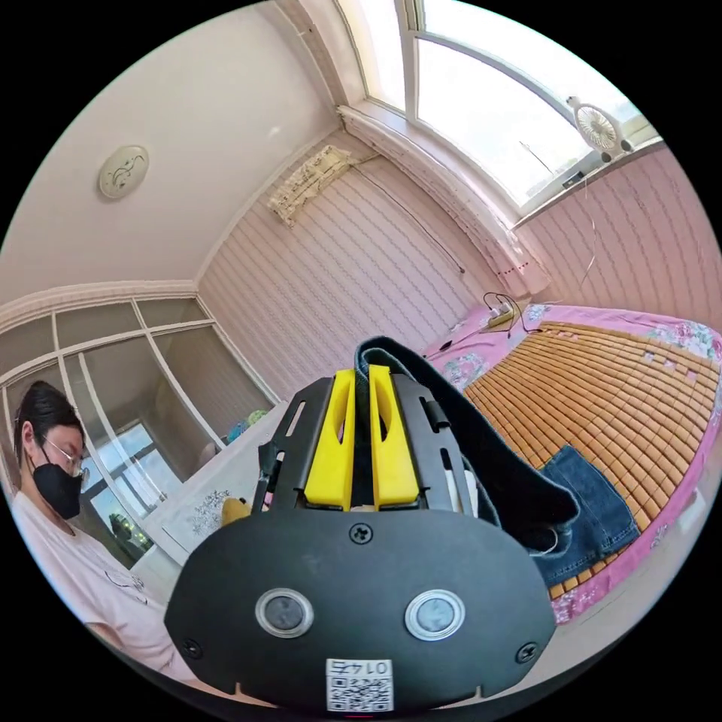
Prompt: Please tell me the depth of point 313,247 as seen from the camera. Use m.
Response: I'd estimate 1.792m.

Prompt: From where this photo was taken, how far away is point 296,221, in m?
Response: Its depth is about 1.726m.

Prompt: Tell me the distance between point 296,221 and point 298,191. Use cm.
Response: 31.4cm or so.

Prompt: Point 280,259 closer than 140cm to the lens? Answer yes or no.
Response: No

